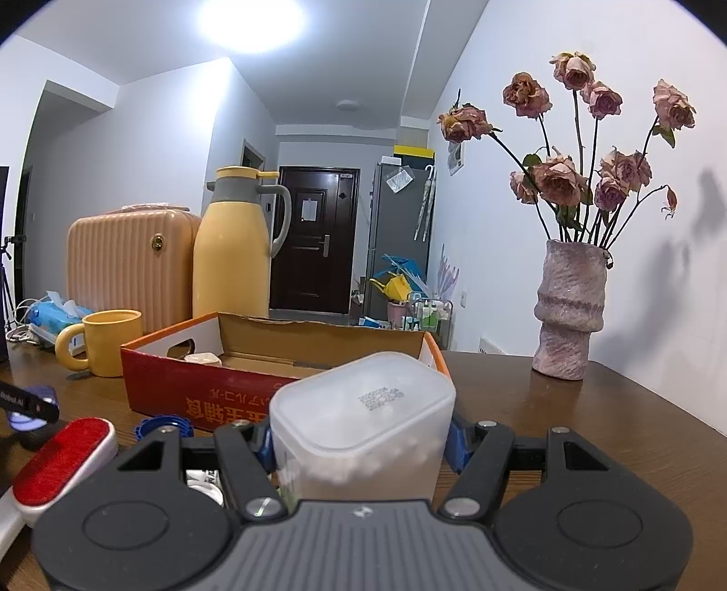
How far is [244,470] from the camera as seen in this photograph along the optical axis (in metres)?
0.069

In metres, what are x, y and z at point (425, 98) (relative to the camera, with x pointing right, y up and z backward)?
(0.604, 2.300, -2.792)

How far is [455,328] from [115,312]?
6.069 ft

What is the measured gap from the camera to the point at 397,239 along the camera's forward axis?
9.912ft

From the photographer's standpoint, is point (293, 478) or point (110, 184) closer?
point (293, 478)

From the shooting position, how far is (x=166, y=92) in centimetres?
221.3

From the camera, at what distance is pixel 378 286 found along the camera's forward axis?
113.40 inches

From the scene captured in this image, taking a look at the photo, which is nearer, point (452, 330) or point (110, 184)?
point (452, 330)

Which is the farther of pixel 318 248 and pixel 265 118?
pixel 318 248

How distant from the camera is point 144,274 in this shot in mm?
496

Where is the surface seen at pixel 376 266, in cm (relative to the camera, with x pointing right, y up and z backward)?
(11.2, 56.9, -309.9)

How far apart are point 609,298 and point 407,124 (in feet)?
11.562

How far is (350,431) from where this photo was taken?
0.293 feet

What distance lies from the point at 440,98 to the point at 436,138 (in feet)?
1.390

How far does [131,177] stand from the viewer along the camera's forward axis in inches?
93.50

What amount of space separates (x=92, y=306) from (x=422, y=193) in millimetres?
2914

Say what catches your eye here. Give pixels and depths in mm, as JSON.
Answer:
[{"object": "frosted plastic tub", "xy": [363, 422], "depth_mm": 93}]

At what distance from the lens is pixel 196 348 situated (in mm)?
435
